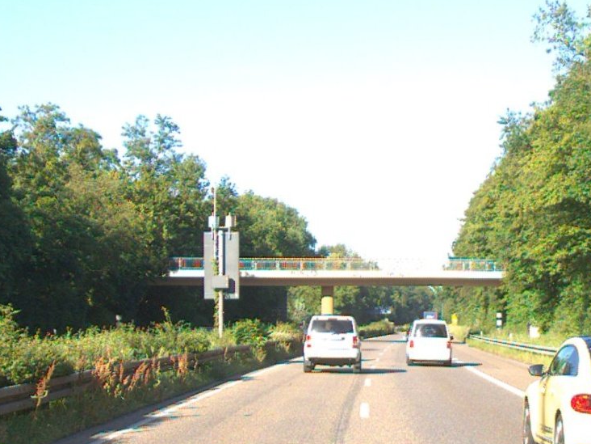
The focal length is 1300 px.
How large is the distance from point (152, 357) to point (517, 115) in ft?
143

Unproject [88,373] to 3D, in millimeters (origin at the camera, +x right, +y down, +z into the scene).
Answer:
(-3117, 2165, 19576)

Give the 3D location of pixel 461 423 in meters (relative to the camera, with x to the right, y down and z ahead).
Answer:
(2.58, 2.98, 20.06)

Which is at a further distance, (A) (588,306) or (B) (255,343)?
(A) (588,306)

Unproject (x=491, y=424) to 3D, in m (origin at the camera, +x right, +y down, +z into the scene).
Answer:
(3.07, 3.01, 20.22)

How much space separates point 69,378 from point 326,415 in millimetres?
4601

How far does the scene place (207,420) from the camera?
19906mm

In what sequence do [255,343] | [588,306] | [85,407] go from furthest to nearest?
1. [588,306]
2. [255,343]
3. [85,407]

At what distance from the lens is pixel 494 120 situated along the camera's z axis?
6721cm

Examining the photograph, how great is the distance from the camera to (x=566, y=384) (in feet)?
46.0

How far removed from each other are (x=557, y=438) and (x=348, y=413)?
7.54 m

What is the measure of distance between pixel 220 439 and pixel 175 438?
1.99 feet

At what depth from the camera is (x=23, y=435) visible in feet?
49.8

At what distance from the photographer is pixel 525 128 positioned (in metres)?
67.1

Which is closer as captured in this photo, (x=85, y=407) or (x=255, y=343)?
(x=85, y=407)

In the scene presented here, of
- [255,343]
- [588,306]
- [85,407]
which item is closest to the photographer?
[85,407]

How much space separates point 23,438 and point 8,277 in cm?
5121

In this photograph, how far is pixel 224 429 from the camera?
18.5m

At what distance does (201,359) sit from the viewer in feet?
113

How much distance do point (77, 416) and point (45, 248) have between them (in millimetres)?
58394

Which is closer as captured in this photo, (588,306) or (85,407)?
(85,407)

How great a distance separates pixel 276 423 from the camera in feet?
64.2

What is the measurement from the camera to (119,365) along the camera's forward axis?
22580 millimetres
